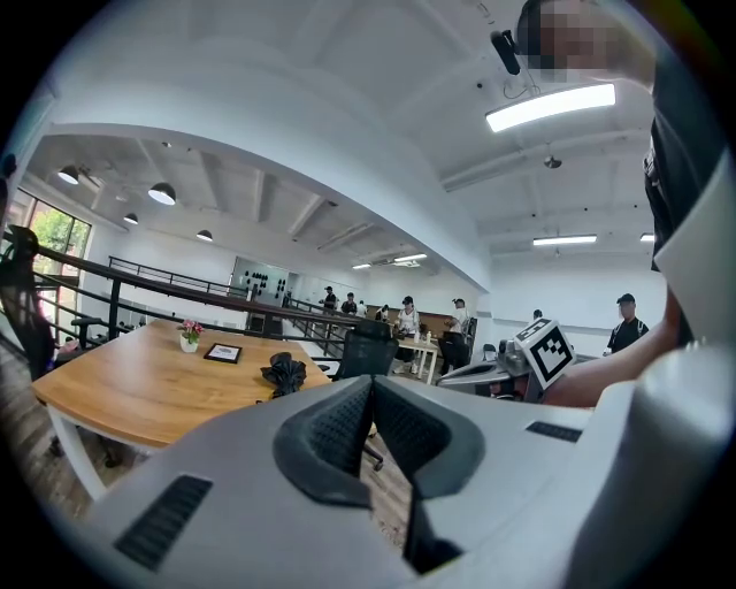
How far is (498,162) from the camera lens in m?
1.817

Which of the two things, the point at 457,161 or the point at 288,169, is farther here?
the point at 457,161

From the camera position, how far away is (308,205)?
13.925 ft

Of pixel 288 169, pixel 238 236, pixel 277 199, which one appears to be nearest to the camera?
pixel 288 169

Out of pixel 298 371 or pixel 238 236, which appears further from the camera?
pixel 238 236

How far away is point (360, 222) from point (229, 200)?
411.7 centimetres

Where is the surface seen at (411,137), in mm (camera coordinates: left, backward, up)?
(-640, -1980, 2247)

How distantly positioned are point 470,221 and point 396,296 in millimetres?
3149

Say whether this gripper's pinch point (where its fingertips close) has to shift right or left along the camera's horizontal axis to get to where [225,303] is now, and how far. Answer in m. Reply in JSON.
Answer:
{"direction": "left", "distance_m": 1.031}

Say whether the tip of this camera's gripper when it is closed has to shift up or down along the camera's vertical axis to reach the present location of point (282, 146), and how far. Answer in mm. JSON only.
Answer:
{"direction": "up", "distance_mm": 1348}

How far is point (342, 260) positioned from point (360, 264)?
24.54 inches

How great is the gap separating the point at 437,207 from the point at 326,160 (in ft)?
6.334

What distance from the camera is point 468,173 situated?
2.213m

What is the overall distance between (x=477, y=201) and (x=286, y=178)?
3308mm

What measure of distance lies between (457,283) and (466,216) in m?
2.239

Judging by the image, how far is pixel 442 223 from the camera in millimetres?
2637

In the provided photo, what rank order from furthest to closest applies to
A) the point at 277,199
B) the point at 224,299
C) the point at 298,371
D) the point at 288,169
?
the point at 277,199
the point at 288,169
the point at 224,299
the point at 298,371

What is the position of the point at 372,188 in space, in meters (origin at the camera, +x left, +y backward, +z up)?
(-0.057, -1.776, 1.170)

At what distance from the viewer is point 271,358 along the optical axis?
1.891 ft

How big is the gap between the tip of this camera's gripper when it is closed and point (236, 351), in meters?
0.961

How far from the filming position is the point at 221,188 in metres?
3.505

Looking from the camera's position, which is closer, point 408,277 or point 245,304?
point 245,304

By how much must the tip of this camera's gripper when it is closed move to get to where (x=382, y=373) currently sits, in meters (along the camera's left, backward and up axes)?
(-0.126, -1.316, -0.656)

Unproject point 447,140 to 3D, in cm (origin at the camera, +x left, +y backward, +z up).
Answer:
(-116.4, -188.6, 217.8)

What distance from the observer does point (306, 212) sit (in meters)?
4.370

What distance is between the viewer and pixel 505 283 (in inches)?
152.26

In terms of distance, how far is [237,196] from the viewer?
3933 millimetres
